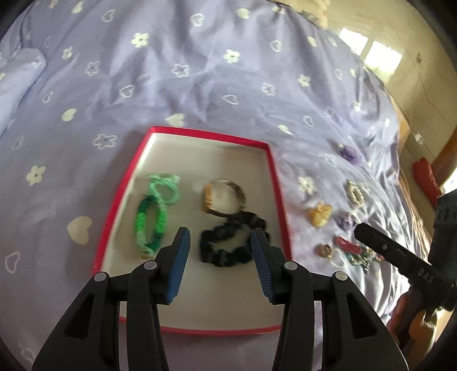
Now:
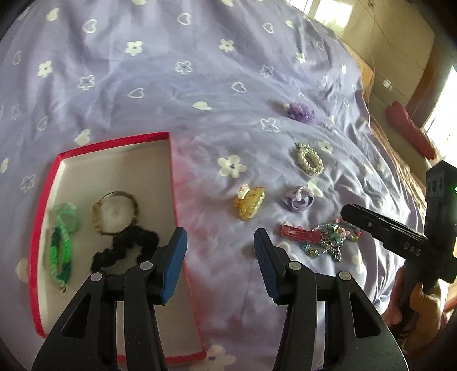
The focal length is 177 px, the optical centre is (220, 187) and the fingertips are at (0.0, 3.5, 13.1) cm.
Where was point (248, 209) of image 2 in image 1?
[321, 219]
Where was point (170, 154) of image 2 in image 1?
[273, 164]
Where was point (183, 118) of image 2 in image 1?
[271, 135]
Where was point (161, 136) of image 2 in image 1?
[261, 145]
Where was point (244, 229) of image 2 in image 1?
[315, 233]
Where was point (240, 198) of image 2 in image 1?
[318, 209]
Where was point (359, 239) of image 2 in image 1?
[381, 262]
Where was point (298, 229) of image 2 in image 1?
[347, 242]
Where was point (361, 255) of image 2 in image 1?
[381, 273]
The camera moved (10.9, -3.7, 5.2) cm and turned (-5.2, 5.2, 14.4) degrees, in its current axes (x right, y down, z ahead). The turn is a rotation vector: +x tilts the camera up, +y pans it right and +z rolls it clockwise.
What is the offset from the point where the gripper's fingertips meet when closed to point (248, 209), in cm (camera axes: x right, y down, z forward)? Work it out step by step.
In image 1: (321, 219)
Lens distortion: too large to triangulate
Estimated depth ≈ 20.8 cm
Right of the camera = (x − centre x) × depth ÷ focal length = (248 − 220) × 20.8 ÷ 177 = 3.3 cm
Down from the camera = (y − centre y) × depth ÷ focal length = (209 − 187) × 20.8 ÷ 177 = 2.6 cm
From the fingertips = (right, down, depth) − fingertips = (3.3, 2.6, 20.8) − (0.0, 3.5, 13.1) = (3.3, -0.9, 7.7) cm
Between the fingers? no
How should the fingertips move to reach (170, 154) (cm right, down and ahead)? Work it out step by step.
In image 1: (273, 164)
Lens distortion: small
Without the rotation = (273, 164) rotated by (5.2, -5.2, -14.4) degrees = (248, 138)
Parallax in x = 248 − 170 = 78 px
Pixels from centre = 248 − 220 = 28 px
Depth = (focal length × move right − pixels from centre × move ahead) ÷ parallax = (177 × 10.9 − 28 × 5.2) ÷ 78 = (1929.3 − 145.6) ÷ 78 = 1783.7 ÷ 78 = 22.9 cm
Right of the camera ≈ -6.7 cm
Down from the camera ≈ -4.4 cm
From the fingertips = (right, down, depth) − fingertips = (-6.7, -4.4, 22.9) − (0.0, 3.5, 13.1) = (-6.7, -7.9, 9.8) cm
Between the fingers? no
